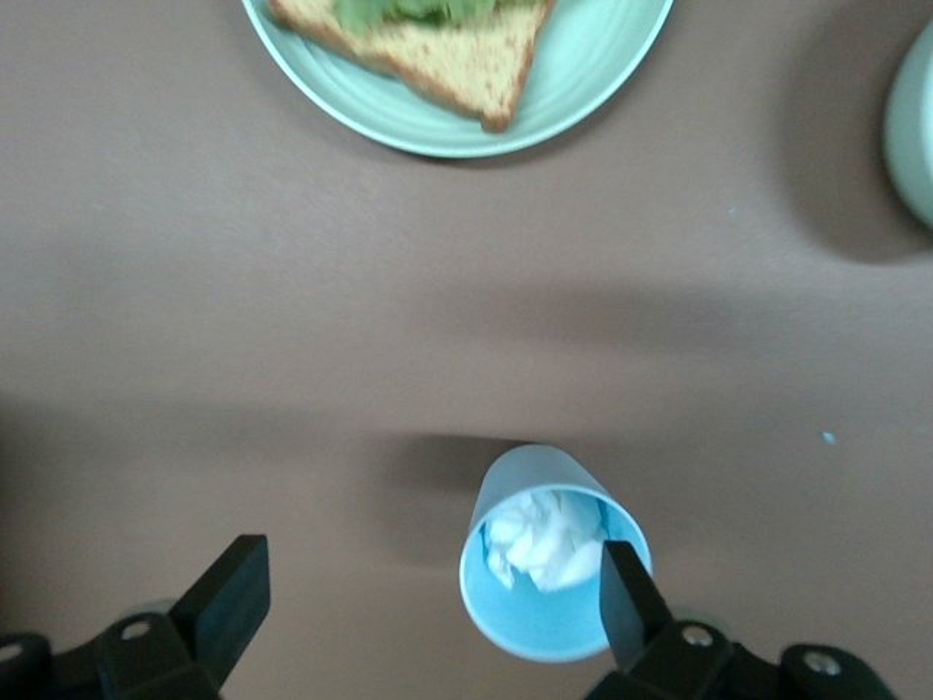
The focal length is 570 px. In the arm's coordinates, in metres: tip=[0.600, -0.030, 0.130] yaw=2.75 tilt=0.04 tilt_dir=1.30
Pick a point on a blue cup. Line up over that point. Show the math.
Blue cup: pixel (551, 627)
Spot straight below the gripper: (450, 438)
Gap right in the image ≈ 0.045 m
Gap up in the image ≈ -0.068 m
Image right, in the arm's axes = (cos(yaw), sin(yaw)) = (cos(2.75), sin(2.75)) = (-0.924, 0.382)
Image up, in the arm's axes = (-sin(yaw), cos(yaw)) = (-0.382, -0.924)
Move = gap right × image right + gap up × image up = 0.045 × (-0.924, 0.382) + (-0.068) × (-0.382, -0.924) = (-0.016, 0.080) m
New position = tip + move = (0.600, -0.030) + (-0.016, 0.080) = (0.584, 0.050) m
Distance to move = √((-0.016)² + 0.080²) = 0.082 m
Lined up before moving (within 0.02 m)? 0.082 ≥ 0.02, so no
